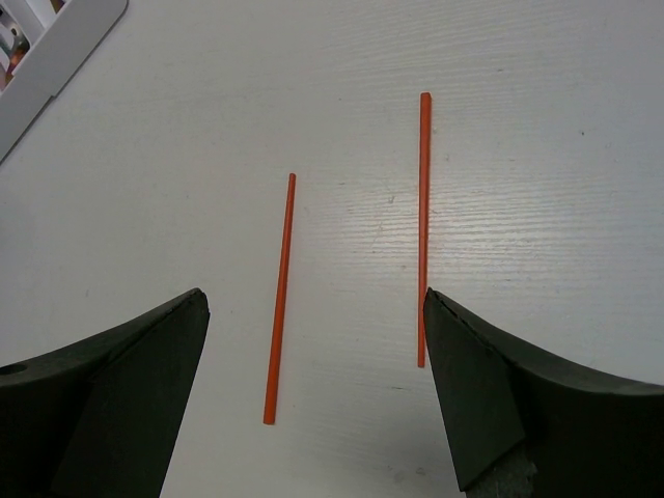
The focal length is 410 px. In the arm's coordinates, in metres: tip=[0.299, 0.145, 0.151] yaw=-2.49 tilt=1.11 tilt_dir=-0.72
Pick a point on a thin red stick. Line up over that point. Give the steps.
Thin red stick: pixel (280, 308)
Where the gripper would land: (397, 315)
Error right in the image: about -0.088 m
Error up in the image: about 0.005 m
Image right, in the arm's axes = (cos(yaw), sin(yaw)) = (cos(-2.49), sin(-2.49)) = (-0.795, -0.606)
Image up, in the arm's axes = (-sin(yaw), cos(yaw)) = (0.606, -0.795)
Move = error right * image right + error up * image up = -0.088 * (-0.795, -0.606) + 0.005 * (0.606, -0.795) = (0.073, 0.049) m
New position = tip + move = (0.299, 0.145) + (0.073, 0.049) = (0.372, 0.194) m
Distance to move = sqrt(0.073^2 + 0.049^2) = 0.088 m
Lined up before moving (within 0.02 m)? 0.088 >= 0.02, so no
